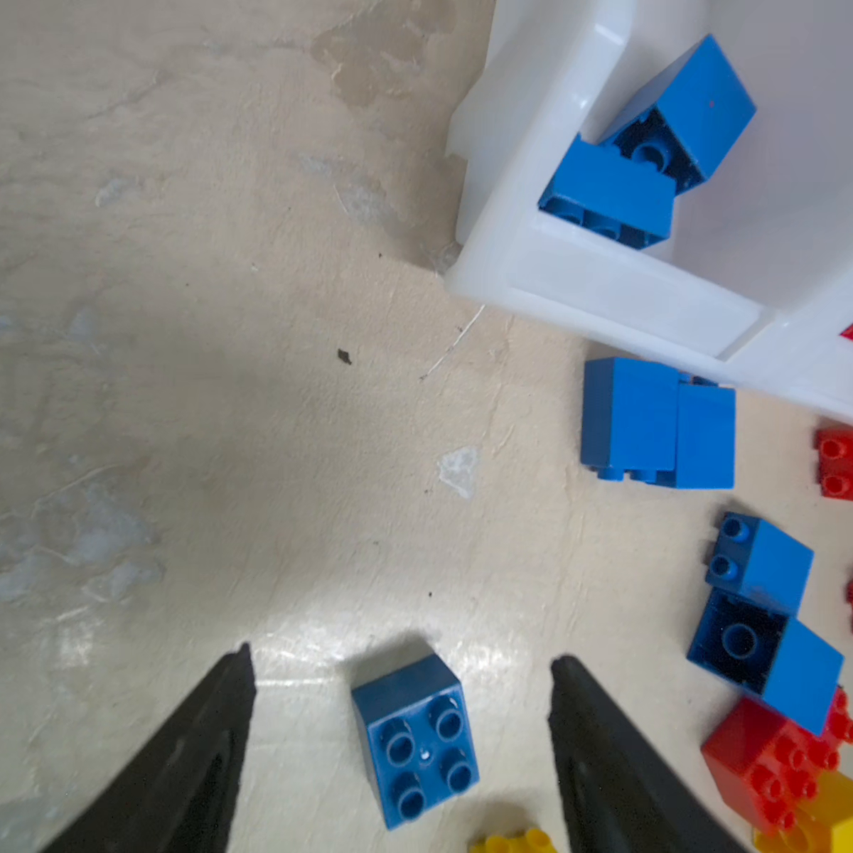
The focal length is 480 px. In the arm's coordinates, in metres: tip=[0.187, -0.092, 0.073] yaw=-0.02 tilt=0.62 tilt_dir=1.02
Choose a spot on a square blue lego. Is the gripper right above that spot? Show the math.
Square blue lego: pixel (420, 742)
Where the gripper would land: (334, 595)
Offset right in the picture ≈ 0.022 m
Offset up in the picture ≈ -0.038 m
Picture right, in the arm's axes = (cos(yaw), sin(yaw)) = (cos(-0.02), sin(-0.02)) = (1.000, -0.020)
Picture up, in the arm's axes = (-sin(yaw), cos(yaw)) = (0.020, 1.000)
Move = offset right · picture right + offset up · picture up = 0.022 · (1.000, -0.020) + (-0.038) · (0.020, 1.000) = (0.021, -0.038) m
Target = tip + move = (0.187, -0.092) + (0.021, -0.038) = (0.208, -0.130) m
Length of the move = √(0.021² + (-0.038)²) = 0.043 m
Lined up (within 0.02 m)? 0.043 ≥ 0.02, so no
